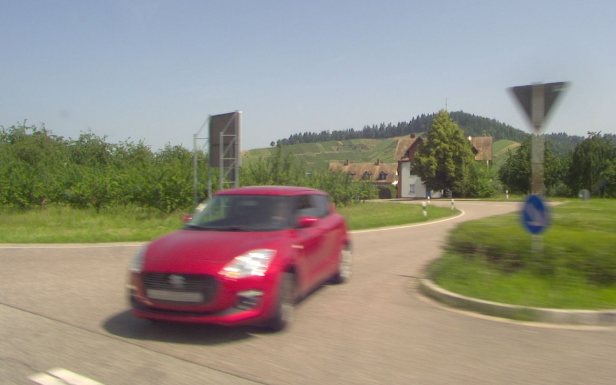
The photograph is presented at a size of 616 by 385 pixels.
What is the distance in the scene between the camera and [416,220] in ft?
74.4

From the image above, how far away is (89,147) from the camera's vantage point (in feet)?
238

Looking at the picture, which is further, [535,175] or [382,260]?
[535,175]

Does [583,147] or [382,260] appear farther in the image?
[583,147]

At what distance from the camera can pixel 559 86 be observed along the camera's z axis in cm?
635

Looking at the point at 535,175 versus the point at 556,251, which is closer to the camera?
the point at 556,251

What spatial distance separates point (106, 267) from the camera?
357 inches

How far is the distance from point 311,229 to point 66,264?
601cm

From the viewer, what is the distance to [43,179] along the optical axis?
111 ft

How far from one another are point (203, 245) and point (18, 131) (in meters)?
68.1

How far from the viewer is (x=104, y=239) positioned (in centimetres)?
1377

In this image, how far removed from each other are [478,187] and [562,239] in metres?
58.5

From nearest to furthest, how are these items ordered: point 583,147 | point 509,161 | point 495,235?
point 495,235
point 583,147
point 509,161

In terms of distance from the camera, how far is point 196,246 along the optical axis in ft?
15.7

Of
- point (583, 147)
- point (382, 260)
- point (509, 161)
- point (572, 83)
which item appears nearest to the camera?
point (572, 83)

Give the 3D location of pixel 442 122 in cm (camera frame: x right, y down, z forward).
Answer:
(2092, -1048, 6949)

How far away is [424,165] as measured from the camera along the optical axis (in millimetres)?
67402

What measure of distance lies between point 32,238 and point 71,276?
668cm

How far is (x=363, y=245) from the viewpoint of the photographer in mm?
11964

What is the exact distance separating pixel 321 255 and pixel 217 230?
1.50m

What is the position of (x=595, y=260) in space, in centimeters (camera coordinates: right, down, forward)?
(386, 87, 590)

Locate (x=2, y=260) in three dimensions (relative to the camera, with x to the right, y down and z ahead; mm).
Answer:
(-6190, 1337, 9997)

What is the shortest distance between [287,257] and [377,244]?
7648 millimetres
